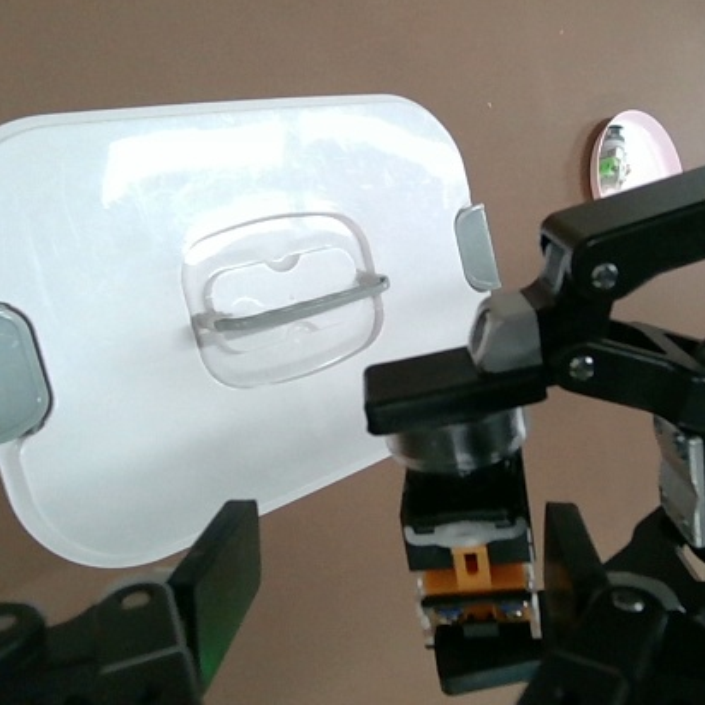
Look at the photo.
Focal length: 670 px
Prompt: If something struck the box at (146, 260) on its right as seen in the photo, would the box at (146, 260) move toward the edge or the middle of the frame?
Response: The edge.

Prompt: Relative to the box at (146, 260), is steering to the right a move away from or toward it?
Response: Away from.

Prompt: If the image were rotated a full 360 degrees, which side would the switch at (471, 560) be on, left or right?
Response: Right.

